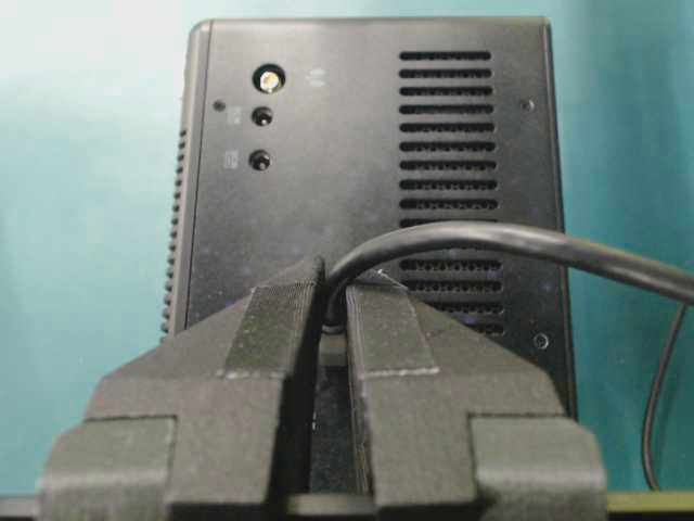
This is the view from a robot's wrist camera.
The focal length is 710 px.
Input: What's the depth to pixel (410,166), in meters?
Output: 0.218 m.
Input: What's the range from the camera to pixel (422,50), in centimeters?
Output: 22.4 cm.
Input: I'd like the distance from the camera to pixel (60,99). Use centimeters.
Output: 42.0 cm.
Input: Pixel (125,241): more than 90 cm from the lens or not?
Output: No.
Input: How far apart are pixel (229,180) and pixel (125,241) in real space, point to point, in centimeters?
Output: 20.9 cm.
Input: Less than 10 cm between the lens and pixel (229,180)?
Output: No.
